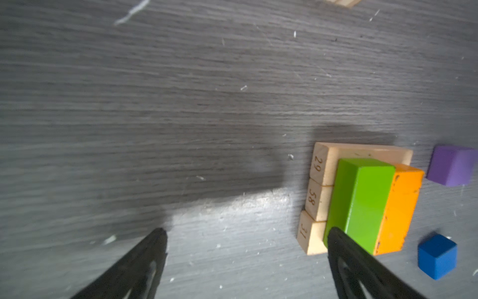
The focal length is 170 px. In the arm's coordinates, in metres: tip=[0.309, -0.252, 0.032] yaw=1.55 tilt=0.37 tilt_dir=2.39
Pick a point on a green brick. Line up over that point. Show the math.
Green brick: pixel (364, 178)
Where the gripper would land: (234, 217)
Error right in the image ~ 0.070 m
Error up in the image ~ 0.029 m
Image right, in the arm's axes = (cos(yaw), sin(yaw)) = (cos(1.55), sin(1.55)) = (0.021, 1.000)
Image up, in the arm's axes = (-sin(yaw), cos(yaw)) = (-1.000, 0.021)
Move = error right * image right + error up * image up = 0.070 * (0.021, 1.000) + 0.029 * (-1.000, 0.021) = (-0.028, 0.071) m
Goal = tip + move = (0.309, -0.252) + (-0.028, 0.071) = (0.281, -0.181) m
Length of the move = sqrt((-0.028)**2 + 0.071**2) = 0.076 m
Already lined up (within 0.02 m)? 0.076 >= 0.02, so no
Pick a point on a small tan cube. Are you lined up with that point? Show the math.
Small tan cube: pixel (311, 232)
Where the gripper would land: (234, 217)
Error right in the image ~ 0.051 m
Error up in the image ~ -0.012 m
Image right, in the arm's axes = (cos(yaw), sin(yaw)) = (cos(1.55), sin(1.55)) = (0.021, 1.000)
Image up, in the arm's axes = (-sin(yaw), cos(yaw)) = (-1.000, 0.021)
Move = error right * image right + error up * image up = 0.051 * (0.021, 1.000) + (-0.012) * (-1.000, 0.021) = (0.013, 0.051) m
Goal = tip + move = (0.309, -0.252) + (0.013, 0.051) = (0.322, -0.201) m
Length of the move = sqrt(0.013**2 + 0.051**2) = 0.053 m
Lined up (within 0.02 m)? 0.053 >= 0.02, so no
